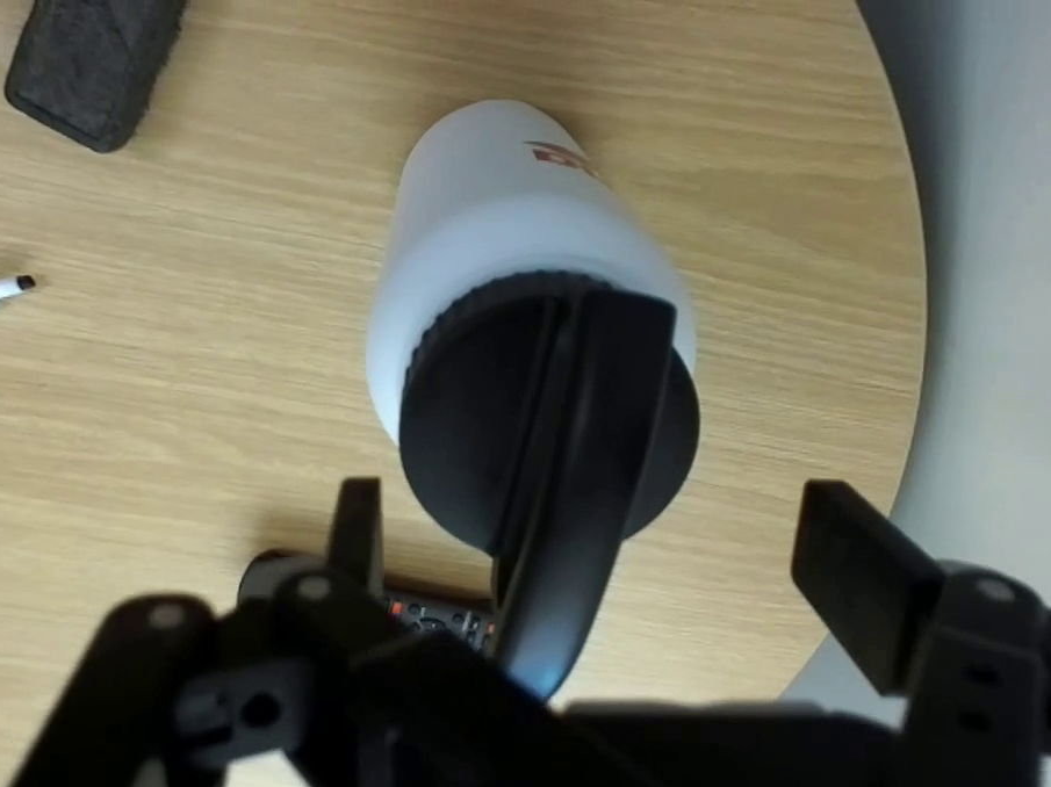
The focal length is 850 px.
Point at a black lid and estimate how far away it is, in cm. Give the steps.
Pixel: (506, 479)
Opposite edges: (406, 379), (645, 524)
Apparent span = √((645 − 406)² + (524 − 379)²) = 280 px
Actual span ≈ 6.3 cm
Depth = focal length × actual span ÷ apparent span = 850 × 6.3 ÷ 280 = 19.1 cm
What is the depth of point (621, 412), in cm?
14.3
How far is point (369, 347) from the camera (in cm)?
23.4
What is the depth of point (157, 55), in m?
0.36
